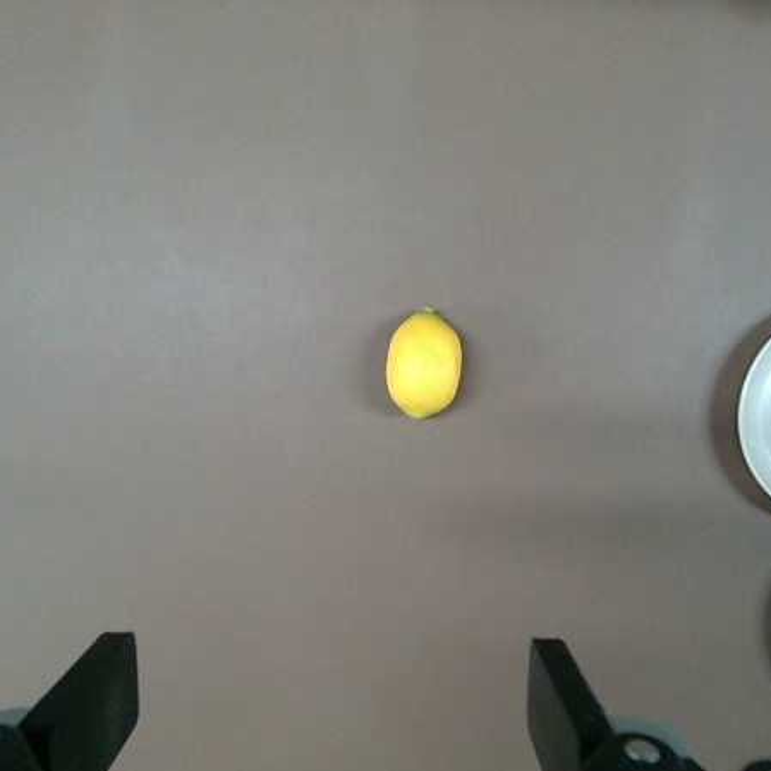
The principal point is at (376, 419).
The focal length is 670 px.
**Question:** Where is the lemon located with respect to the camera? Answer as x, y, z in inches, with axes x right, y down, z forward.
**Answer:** (1.6, -2.3, 21.3)

